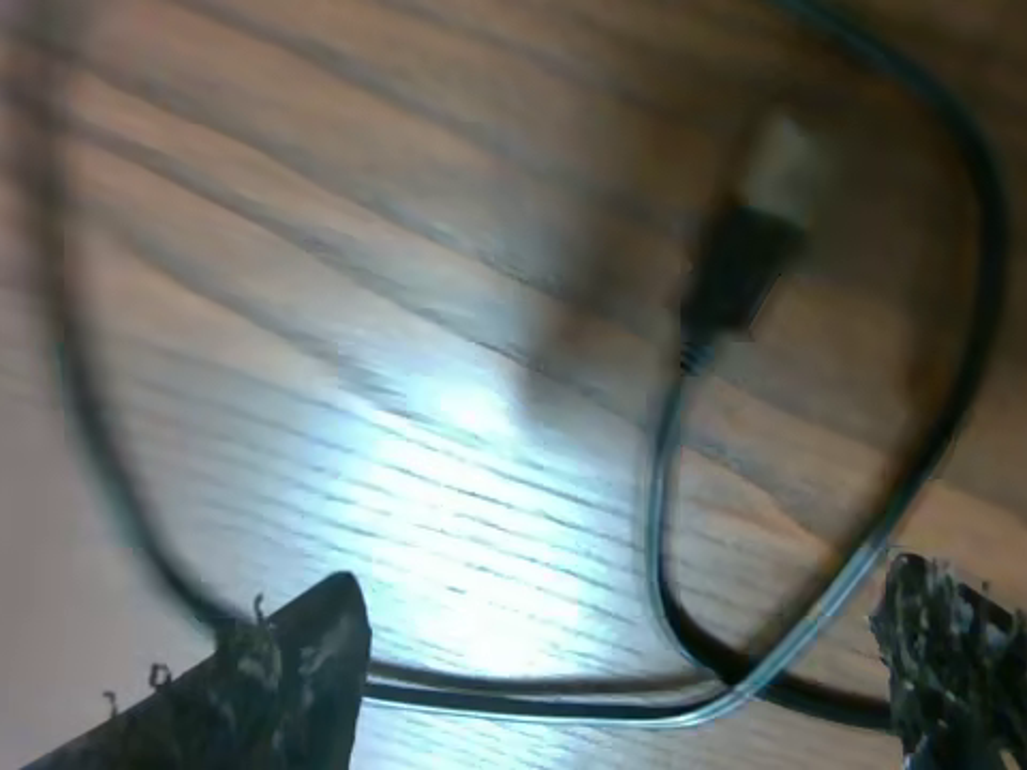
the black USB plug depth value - 4.7 inches
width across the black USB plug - 0.6 inches
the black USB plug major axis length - 1.7 inches
